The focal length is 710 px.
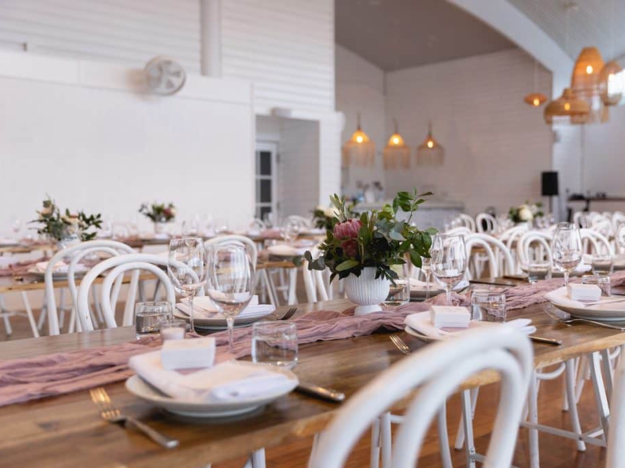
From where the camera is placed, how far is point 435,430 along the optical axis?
10.7ft

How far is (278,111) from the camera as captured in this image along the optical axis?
10282mm

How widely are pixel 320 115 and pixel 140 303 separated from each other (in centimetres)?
936

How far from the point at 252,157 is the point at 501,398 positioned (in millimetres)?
9109

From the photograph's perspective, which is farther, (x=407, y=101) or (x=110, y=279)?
(x=407, y=101)

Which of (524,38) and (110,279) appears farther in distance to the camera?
(524,38)

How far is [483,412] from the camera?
3.53m

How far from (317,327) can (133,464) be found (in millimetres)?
867

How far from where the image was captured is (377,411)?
0.80m

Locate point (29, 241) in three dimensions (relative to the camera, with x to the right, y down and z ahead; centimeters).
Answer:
(-250, 7, 629)

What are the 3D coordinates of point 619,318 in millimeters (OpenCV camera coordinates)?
(859, 236, 1967)

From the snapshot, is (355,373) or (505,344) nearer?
(505,344)

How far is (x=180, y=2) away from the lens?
943 centimetres

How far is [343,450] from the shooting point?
0.81m

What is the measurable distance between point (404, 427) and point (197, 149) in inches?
343

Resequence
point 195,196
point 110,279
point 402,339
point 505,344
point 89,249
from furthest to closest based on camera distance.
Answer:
1. point 195,196
2. point 89,249
3. point 110,279
4. point 402,339
5. point 505,344

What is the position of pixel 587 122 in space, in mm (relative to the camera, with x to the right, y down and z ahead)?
(3746, -1523, 9570)

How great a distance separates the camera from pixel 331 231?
2.07 m

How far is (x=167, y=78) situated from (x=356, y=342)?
7.48 meters

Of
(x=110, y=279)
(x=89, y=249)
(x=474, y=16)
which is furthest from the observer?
(x=474, y=16)

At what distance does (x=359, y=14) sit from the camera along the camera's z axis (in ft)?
41.9

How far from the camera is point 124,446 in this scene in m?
1.03

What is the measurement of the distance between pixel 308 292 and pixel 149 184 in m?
6.41
